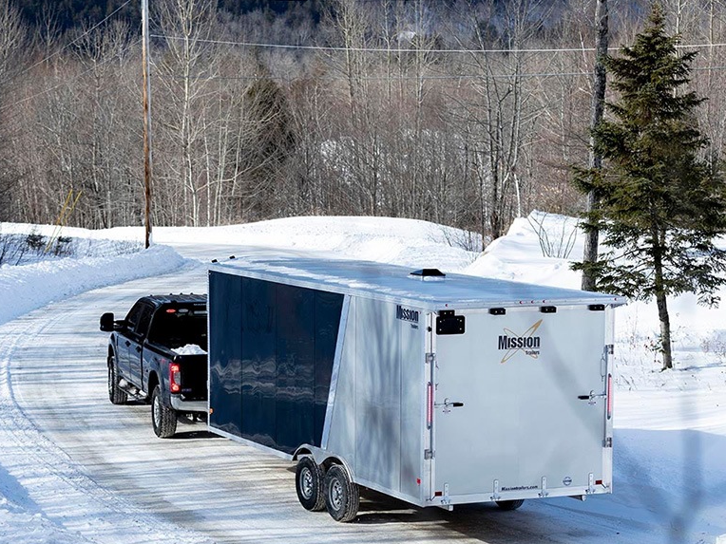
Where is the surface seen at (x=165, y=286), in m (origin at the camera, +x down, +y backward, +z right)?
(0.45, -33.15, -6.17)

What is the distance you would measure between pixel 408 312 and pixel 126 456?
512 cm

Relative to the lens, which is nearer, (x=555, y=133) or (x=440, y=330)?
(x=440, y=330)

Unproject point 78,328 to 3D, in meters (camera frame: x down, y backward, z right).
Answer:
(1.25, -23.68, -6.36)

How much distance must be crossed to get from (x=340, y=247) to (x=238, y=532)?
134 ft

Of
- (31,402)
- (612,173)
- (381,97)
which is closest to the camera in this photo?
(31,402)

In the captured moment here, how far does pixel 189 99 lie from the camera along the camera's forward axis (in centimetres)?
6715

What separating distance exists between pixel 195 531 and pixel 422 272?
3238mm

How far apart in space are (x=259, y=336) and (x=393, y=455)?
8.89 feet

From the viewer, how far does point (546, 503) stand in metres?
10.7

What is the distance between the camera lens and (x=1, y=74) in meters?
63.8

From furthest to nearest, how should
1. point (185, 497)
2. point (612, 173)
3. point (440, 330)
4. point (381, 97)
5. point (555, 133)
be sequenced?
point (381, 97), point (555, 133), point (612, 173), point (185, 497), point (440, 330)

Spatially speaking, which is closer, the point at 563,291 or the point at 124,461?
the point at 563,291

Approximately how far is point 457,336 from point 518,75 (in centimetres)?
3895

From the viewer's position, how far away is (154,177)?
78.0 m

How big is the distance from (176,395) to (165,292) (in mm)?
18161

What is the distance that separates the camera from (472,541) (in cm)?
939

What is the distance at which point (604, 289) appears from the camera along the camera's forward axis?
18.4 metres

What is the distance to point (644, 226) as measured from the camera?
18.1 meters

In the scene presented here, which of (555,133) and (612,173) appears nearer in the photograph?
(612,173)

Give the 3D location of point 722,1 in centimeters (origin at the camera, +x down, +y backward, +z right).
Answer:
(-1624, -6355, 2157)

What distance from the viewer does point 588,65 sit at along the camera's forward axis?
180 ft

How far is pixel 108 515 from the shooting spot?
9.92m
